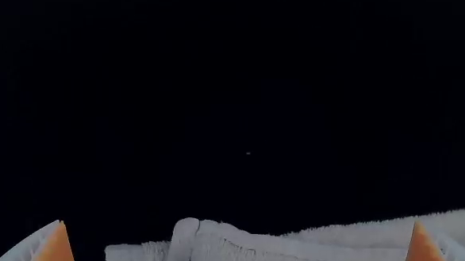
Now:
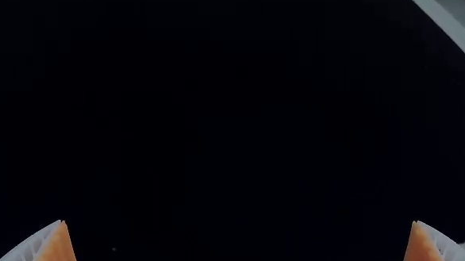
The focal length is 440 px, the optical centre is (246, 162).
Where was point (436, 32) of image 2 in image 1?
out of view
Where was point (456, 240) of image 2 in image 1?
out of view
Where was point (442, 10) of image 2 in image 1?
out of view
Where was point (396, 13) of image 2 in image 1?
out of view
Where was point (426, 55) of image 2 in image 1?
out of view
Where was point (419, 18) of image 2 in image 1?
out of view
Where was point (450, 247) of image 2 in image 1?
on the gripper
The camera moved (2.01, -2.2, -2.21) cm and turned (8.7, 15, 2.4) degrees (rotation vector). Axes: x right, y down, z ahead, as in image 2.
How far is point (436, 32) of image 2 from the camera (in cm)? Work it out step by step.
Same point in image 1: out of view, so can't triangulate
Estimated depth ≈ 74.6 cm
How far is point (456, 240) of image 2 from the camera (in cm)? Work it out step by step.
Same point in image 1: out of view, so can't triangulate
Estimated depth ≈ 36.7 cm
